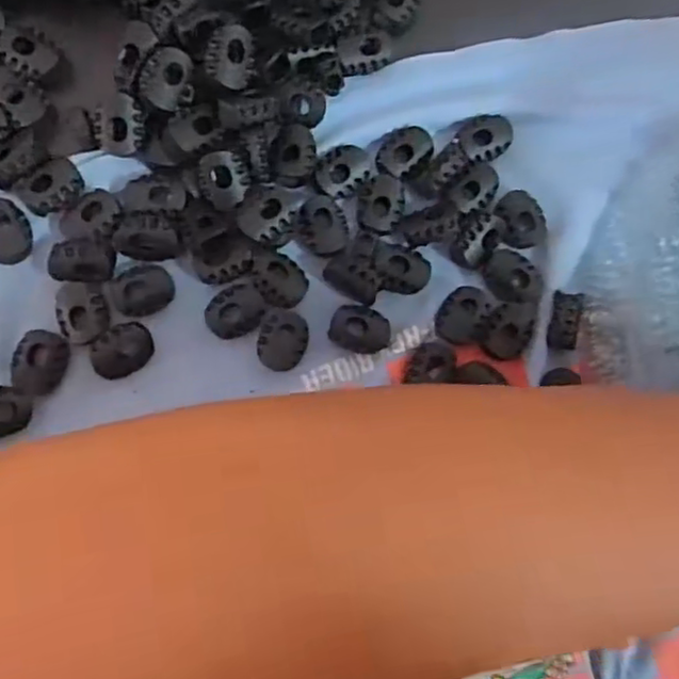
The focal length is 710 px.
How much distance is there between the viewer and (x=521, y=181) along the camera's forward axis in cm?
26.9

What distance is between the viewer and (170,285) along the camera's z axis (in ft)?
0.842

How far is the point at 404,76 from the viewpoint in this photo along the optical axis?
10.80 inches

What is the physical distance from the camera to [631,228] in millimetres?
269

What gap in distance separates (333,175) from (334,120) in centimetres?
2.2

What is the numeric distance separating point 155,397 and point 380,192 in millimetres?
111

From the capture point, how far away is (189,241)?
0.256 meters

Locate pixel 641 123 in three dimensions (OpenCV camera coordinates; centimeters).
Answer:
(12.0, -8.6, 27.6)

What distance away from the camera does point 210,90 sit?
0.247 meters

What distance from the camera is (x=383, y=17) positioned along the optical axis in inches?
10.62

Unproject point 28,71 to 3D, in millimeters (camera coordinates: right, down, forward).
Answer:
(-112, -96, 256)

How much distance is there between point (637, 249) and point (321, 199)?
122 millimetres

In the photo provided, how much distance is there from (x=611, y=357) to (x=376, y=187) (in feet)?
0.355

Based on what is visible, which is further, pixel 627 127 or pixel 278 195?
pixel 627 127

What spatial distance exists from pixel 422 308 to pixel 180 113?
11.1 centimetres

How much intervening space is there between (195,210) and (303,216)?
3.9 centimetres

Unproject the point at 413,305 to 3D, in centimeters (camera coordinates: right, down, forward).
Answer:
(2.8, -1.3, 26.5)

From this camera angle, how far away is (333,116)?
0.268 meters

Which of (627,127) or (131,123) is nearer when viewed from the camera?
(131,123)

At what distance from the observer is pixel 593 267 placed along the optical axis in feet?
0.881
